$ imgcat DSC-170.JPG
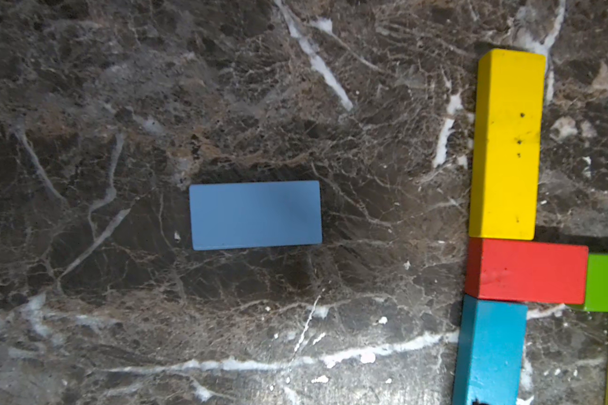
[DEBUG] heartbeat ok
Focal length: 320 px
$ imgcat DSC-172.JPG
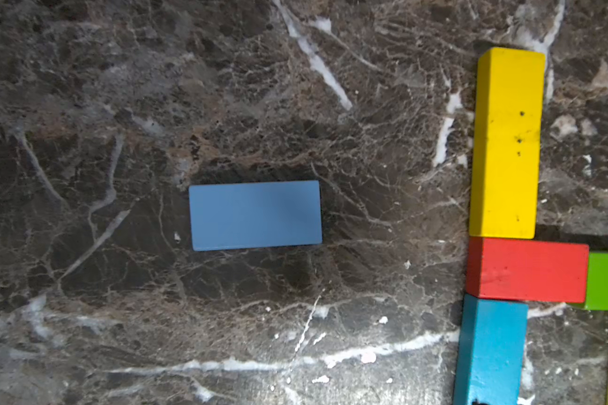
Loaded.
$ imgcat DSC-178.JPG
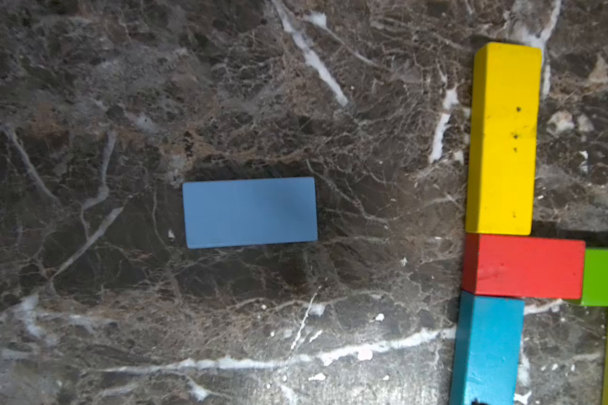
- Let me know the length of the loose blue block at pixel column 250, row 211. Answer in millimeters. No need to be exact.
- It's about 61 mm long.
